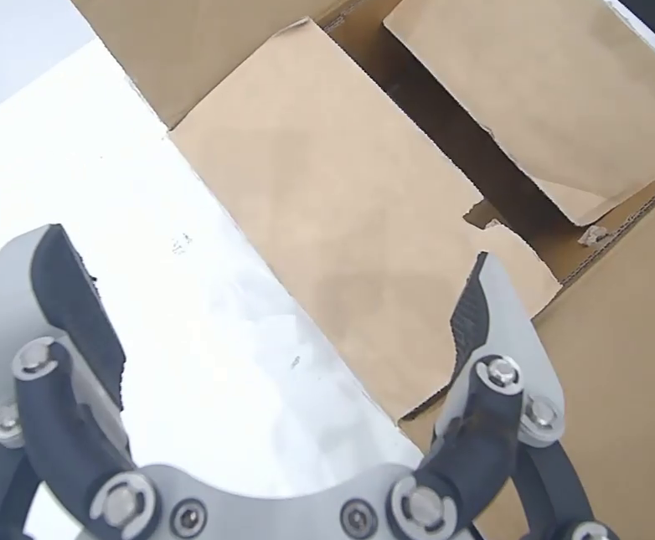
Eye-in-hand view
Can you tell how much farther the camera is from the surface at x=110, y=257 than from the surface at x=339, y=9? 124 mm
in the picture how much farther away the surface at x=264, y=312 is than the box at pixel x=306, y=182 153 mm
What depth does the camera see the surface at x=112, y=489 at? 58 mm
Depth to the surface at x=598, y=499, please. 196 mm
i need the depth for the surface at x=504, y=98 304 mm
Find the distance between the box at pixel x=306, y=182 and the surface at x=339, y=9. 136 mm
